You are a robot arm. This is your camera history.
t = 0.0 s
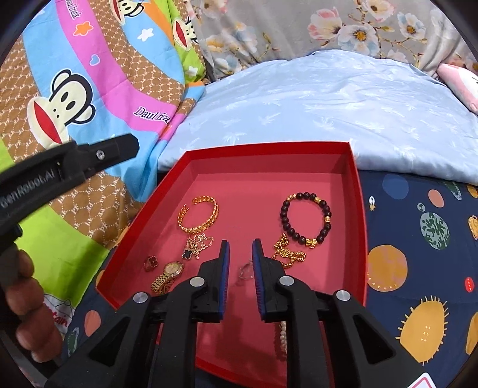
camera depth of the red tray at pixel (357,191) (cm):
14.3
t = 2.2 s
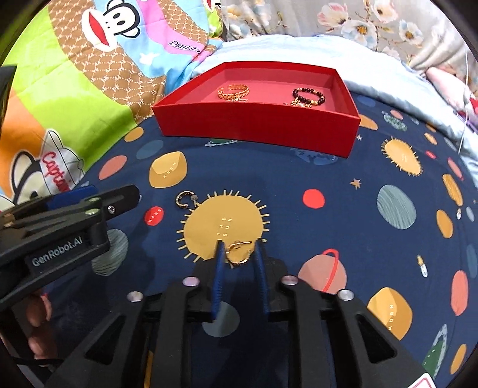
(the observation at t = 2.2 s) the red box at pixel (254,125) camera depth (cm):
17.9
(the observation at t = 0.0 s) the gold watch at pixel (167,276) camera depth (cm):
17.9
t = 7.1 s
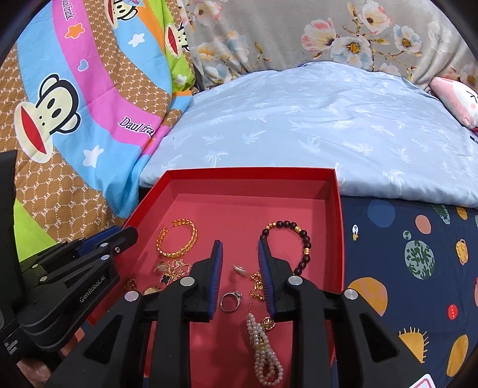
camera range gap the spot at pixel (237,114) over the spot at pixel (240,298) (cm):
24.5
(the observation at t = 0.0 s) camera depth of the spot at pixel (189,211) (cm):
25.3
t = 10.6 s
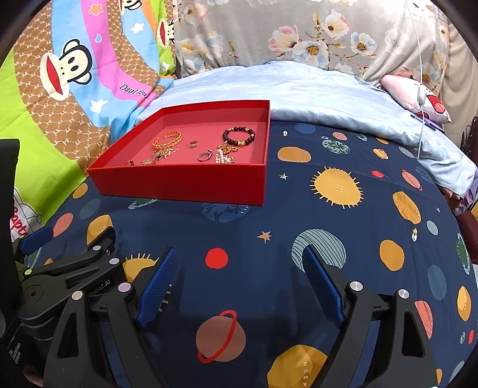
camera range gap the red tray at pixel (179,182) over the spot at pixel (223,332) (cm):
7.4
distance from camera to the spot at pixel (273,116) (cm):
34.8
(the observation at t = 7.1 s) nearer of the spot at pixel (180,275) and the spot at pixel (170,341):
spot at pixel (170,341)
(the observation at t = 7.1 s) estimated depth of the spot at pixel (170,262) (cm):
20.7
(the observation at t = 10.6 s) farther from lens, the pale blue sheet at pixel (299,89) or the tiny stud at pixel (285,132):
pale blue sheet
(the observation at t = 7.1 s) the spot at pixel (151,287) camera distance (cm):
18.2
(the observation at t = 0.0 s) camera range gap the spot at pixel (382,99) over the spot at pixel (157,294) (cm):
10.5
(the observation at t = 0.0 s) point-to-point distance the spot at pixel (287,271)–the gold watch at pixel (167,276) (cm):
12.6
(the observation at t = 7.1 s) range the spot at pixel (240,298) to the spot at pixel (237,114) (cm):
38.8
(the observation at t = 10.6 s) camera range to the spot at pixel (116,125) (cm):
34.4
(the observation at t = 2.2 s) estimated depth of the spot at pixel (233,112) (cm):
17.3
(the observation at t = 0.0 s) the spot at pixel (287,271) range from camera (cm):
16.1
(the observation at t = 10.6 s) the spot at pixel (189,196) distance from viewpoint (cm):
19.2
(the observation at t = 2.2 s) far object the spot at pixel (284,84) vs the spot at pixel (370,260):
spot at pixel (284,84)
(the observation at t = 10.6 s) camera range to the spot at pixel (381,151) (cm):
27.2
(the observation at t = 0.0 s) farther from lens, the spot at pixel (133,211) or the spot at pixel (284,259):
spot at pixel (133,211)
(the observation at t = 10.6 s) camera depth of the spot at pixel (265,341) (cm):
9.9
